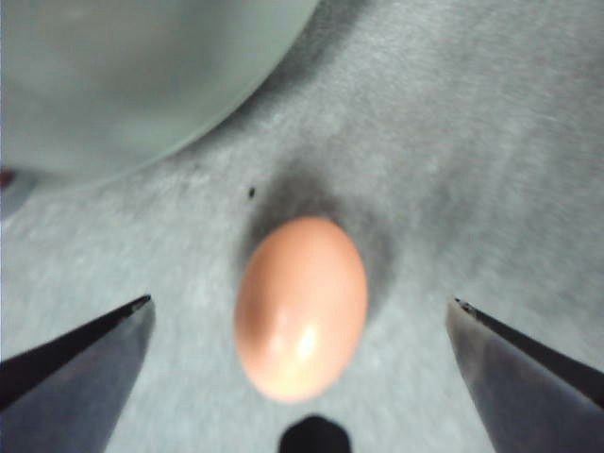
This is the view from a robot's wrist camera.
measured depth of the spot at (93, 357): 0.097 metres
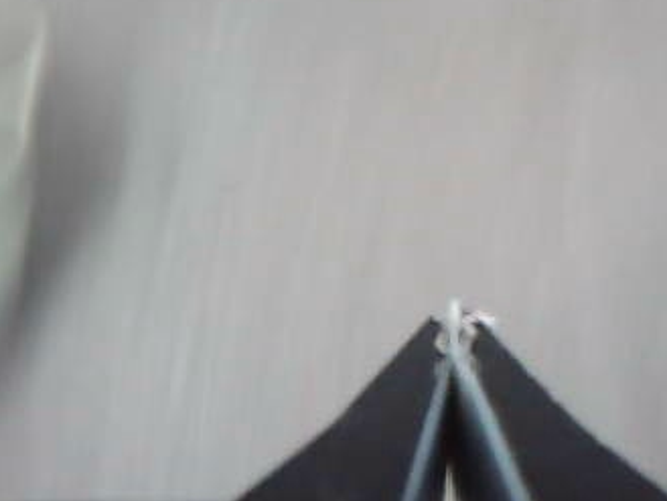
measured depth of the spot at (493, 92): 0.634 metres
